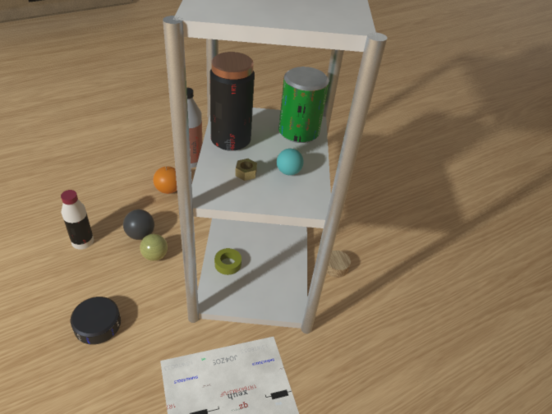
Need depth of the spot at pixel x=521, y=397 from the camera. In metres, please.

0.836 m

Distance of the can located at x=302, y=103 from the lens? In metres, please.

0.763 m

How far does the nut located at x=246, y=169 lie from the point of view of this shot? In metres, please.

0.731 m

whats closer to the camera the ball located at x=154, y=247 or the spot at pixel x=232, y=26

The spot at pixel x=232, y=26

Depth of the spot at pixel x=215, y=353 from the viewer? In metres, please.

0.841 m

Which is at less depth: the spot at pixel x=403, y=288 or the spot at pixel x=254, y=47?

The spot at pixel x=403, y=288

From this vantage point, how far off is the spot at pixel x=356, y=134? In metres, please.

0.571 m

